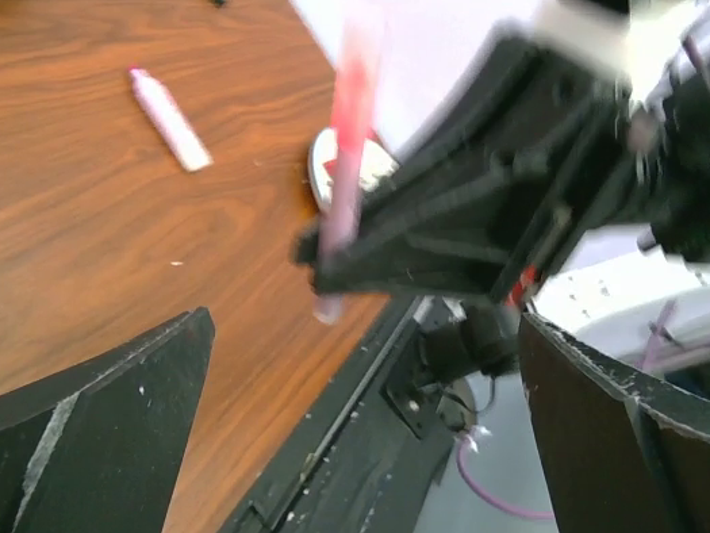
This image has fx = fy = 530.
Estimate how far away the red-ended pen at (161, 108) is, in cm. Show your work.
True size ≈ 10.3 cm
Endpoints: (133, 67), (201, 168)
Size in pixels = √((201 − 133)² + (168 − 67)²) = 122 px
Depth = focal length × true size / size in pixels = 530 × 10.3 / 122 = 44.7 cm
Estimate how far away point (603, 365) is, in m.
0.10
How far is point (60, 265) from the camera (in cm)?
33.5
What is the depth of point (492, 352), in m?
0.53
